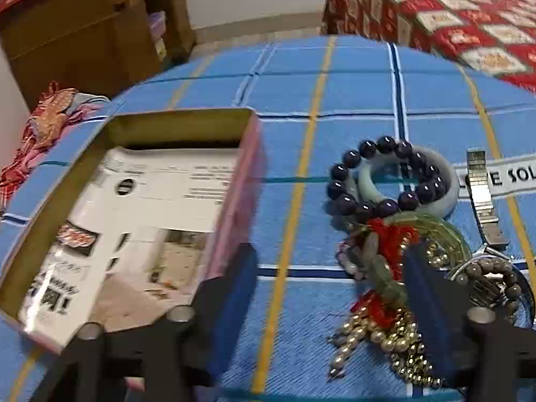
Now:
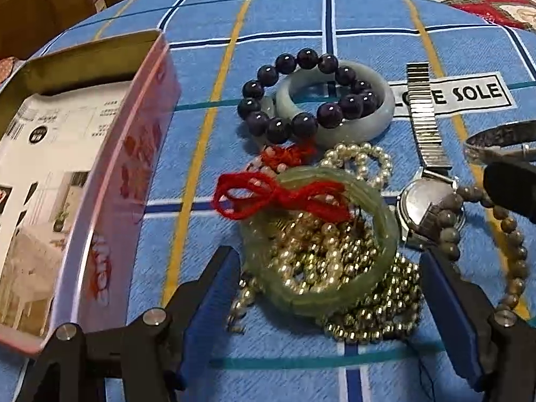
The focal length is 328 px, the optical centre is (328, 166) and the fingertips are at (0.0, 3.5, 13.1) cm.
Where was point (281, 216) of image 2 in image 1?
[368, 286]
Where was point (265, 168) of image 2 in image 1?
[354, 245]
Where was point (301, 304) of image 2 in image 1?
[380, 355]
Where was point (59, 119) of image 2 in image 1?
[147, 175]
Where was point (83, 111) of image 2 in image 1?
[172, 171]
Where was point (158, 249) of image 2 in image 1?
[256, 307]
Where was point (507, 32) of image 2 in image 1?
out of view
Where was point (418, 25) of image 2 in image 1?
[478, 107]
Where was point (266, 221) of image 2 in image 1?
[356, 290]
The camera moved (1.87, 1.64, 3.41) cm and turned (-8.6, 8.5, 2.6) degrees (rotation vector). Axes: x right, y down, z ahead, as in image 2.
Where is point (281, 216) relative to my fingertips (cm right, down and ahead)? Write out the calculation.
Same point in image 1: (368, 286)
Lens distortion: too large to triangulate
Depth ≈ 14.2 cm
Right of the camera = (x - centre x) × depth / focal length = (281 - 328) × 14.2 / 328 = -2.0 cm
Down from the camera = (y - centre y) × depth / focal length = (216 - 166) × 14.2 / 328 = 2.2 cm
From the fingertips = (right, down, depth) - fingertips = (-2.0, 2.2, 14.2) - (0.0, 3.5, 13.1) = (-2.0, -1.3, 1.1) cm
Would closing now pinch that exact spot? maybe
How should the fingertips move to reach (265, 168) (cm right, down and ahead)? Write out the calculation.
Same point in image 1: (354, 245)
Lens distortion: small
Corrected for the turn = (354, 245) rotated by (8.6, -8.5, -2.6) degrees = (308, 194)
Parallax in x = 308 - 265 = 43 px
Pixels from centre = 308 - 328 = -20 px
Depth = (focal length × move right - pixels from centre × move ahead) / parallax = (328 × 1.87 - (-20) × 3.41) / 43 = (613.36 - (-68.2)) / 43 = 681.56 / 43 = 15.9 cm
Right of the camera = (x - centre x) × depth / focal length = (265 - 328) × 15.9 / 328 = -3.1 cm
Down from the camera = (y - centre y) × depth / focal length = (168 - 166) × 15.9 / 328 = 0.1 cm
From the fingertips = (right, down, depth) - fingertips = (-3.1, 0.1, 15.9) - (0.0, 3.5, 13.1) = (-3.1, -3.4, 2.8) cm
Would closing now pinch that exact spot? no
